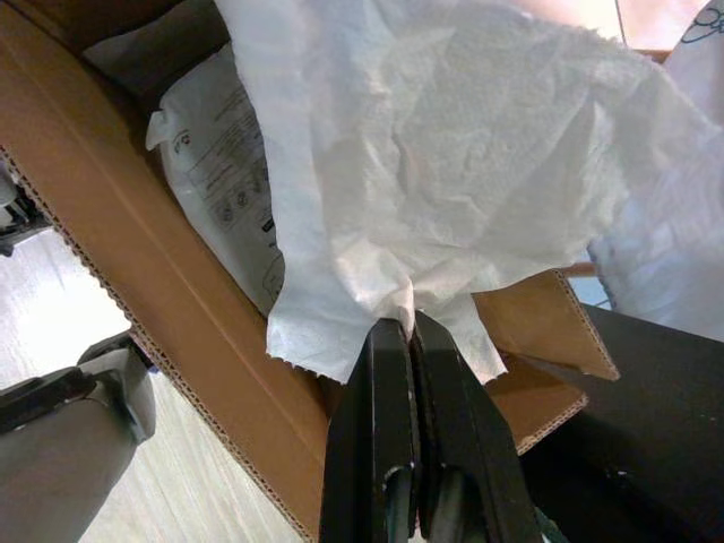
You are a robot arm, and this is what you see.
The crumpled white paper tissue at pixel (454, 171) appears at a camera distance of 11.0 centimeters.
The distance of the crumpled white paper tissue at pixel (454, 171) from point (385, 300) is about 3.6 centimeters.
The distance from the camera to point (385, 300) is 10.0 centimeters.
